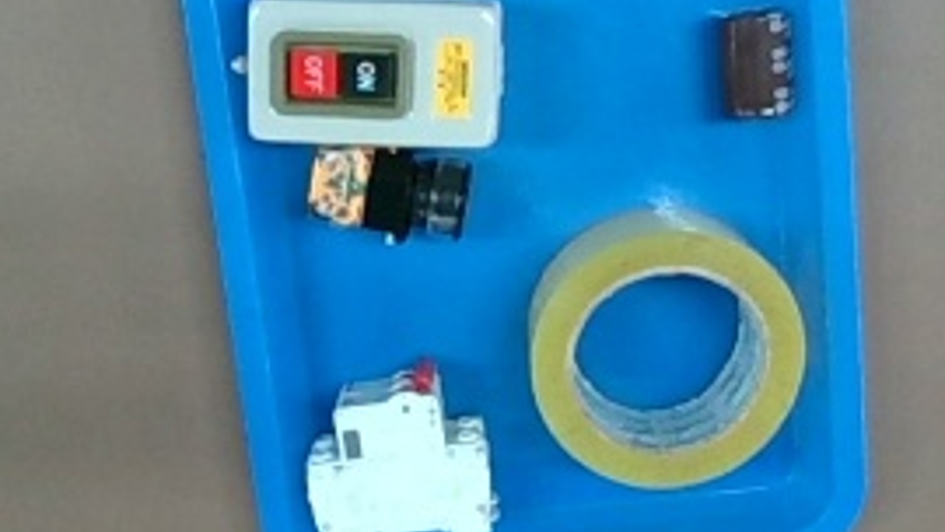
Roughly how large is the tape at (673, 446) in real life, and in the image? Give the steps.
Actual size ≈ 11.6 cm
Edge pixels: (666, 211), (666, 488)
Size in pixels = 488 − 211 = 277 px
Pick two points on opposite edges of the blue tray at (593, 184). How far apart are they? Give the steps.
Actual size ≈ 26.1 cm
Edge pixels: (219, 225), (852, 157)
Size in pixels = √((852 − 219)² + (225 − 157)²) = 637 px
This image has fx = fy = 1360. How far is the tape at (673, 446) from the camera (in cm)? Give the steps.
Distance from the camera = focal length × actual size ÷ size in pixels = 1360 × 11.6 ÷ 277 = 57.0 cm
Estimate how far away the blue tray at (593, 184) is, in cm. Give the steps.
Distance from the camera = focal length × actual size ÷ size in pixels = 1360 × 26.1 ÷ 637 = 55.7 cm
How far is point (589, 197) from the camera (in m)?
0.587
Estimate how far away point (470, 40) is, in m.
0.522
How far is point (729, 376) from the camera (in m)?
0.587
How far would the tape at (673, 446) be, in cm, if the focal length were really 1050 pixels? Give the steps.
Distance from the camera = focal length × actual size ÷ size in pixels = 1050 × 11.6 ÷ 277 = 44.0 cm
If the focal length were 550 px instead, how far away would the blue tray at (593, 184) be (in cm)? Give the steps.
Distance from the camera = focal length × actual size ÷ size in pixels = 550 × 26.1 ÷ 637 = 22.5 cm
